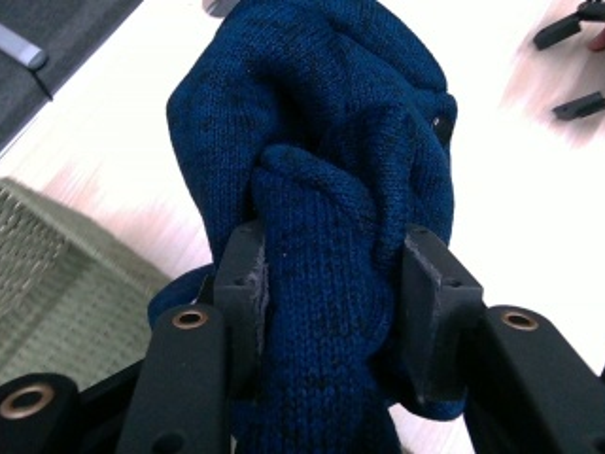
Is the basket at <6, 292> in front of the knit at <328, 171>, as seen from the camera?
no
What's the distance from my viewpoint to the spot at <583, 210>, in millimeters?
391
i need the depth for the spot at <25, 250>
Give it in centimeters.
35.4
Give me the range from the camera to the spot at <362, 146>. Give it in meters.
0.102
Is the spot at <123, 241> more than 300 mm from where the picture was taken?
yes
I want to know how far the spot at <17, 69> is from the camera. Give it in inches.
51.2
